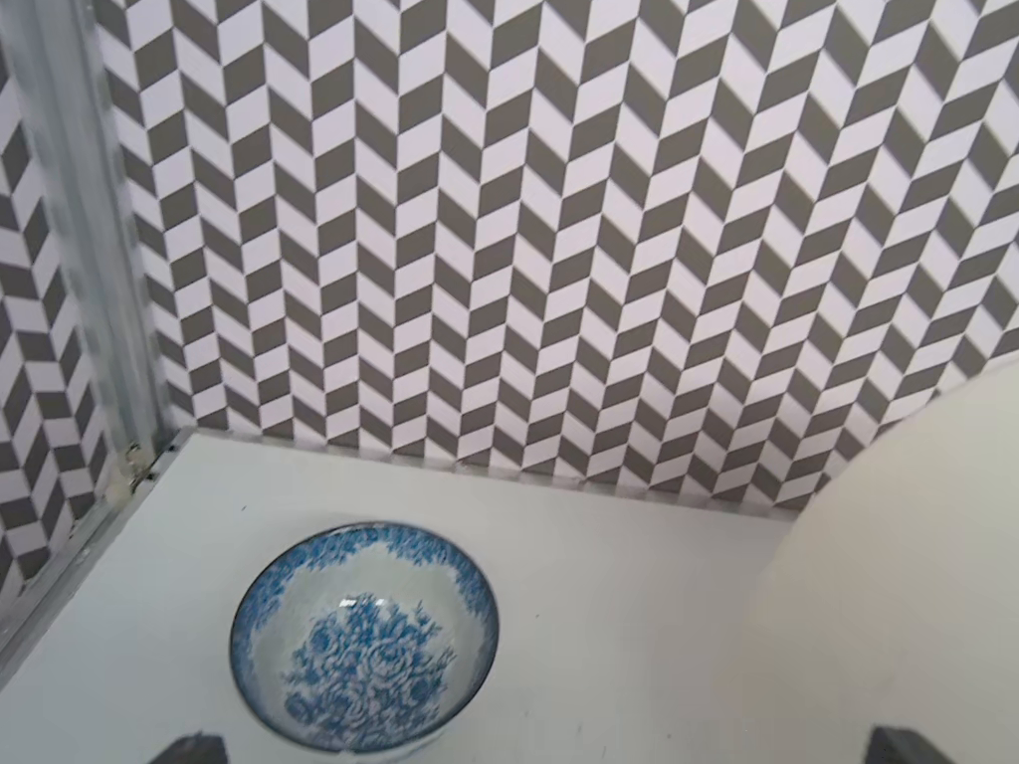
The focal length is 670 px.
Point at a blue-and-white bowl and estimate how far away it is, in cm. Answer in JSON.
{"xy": [366, 616], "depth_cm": 36.6}
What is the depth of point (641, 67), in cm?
37.2
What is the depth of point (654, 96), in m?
0.379
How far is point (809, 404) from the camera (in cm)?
47.0
